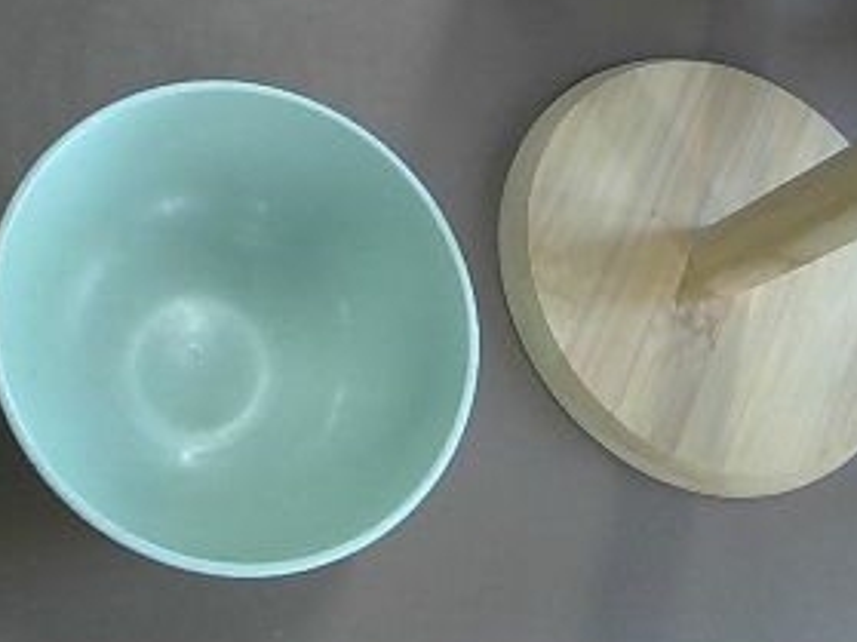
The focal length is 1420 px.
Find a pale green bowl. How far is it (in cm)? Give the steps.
Position in the image: (228, 321)
Edge pixels: (231, 84), (231, 572)
Apparent size = 572 - 84 = 488 px
True size ≈ 13.2 cm
Distance from the camera = focal length * true size / apparent size = 1420 * 13.2 / 488 = 38.4 cm
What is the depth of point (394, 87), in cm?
47.5
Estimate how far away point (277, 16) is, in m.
0.473
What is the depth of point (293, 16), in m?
0.474
